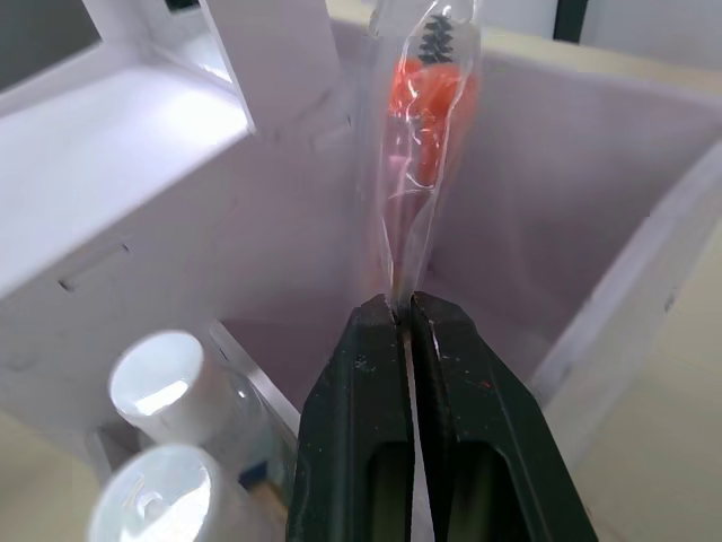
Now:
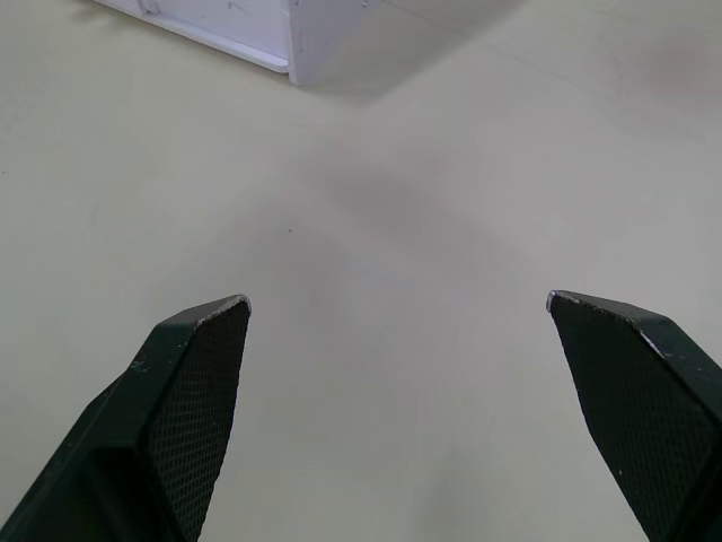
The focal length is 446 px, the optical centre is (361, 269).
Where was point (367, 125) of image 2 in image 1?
out of view
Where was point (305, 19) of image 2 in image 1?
out of view
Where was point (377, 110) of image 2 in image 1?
out of view
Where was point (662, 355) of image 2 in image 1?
on the gripper
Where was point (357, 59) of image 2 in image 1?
out of view
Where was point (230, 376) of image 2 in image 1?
on the gripper
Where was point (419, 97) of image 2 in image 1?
out of view
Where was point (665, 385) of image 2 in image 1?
on the gripper
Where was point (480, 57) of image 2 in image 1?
out of view
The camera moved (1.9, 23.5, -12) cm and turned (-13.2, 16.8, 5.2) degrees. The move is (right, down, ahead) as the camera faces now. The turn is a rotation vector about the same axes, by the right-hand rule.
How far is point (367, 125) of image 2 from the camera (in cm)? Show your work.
Match in image 1: out of view, so can't triangulate
Estimated depth ≈ 25.3 cm
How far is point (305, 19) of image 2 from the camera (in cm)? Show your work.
Match in image 1: out of view, so can't triangulate
Estimated depth ≈ 24.9 cm
